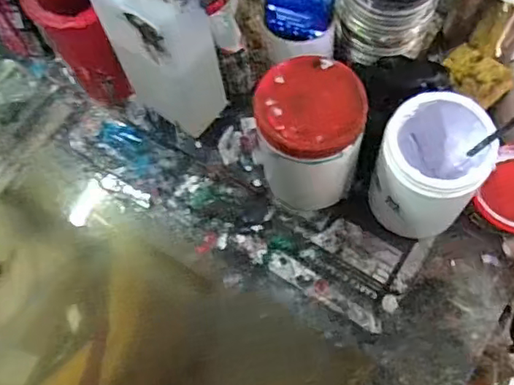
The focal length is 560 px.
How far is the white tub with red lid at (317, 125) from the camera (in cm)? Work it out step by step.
Endpoints: (310, 56), (310, 212)
Real span: about 16.0 cm
Span in pixels = 212 - 56 = 156 px
Depth = focal length * real span / span in pixels = 560 * 16.0 / 156 = 57.4 cm
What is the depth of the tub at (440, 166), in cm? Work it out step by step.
Endpoints: (427, 91), (427, 239)
Real span: about 14.9 cm
Span in pixels = 239 - 91 = 148 px
Depth = focal length * real span / span in pixels = 560 * 14.9 / 148 = 56.4 cm
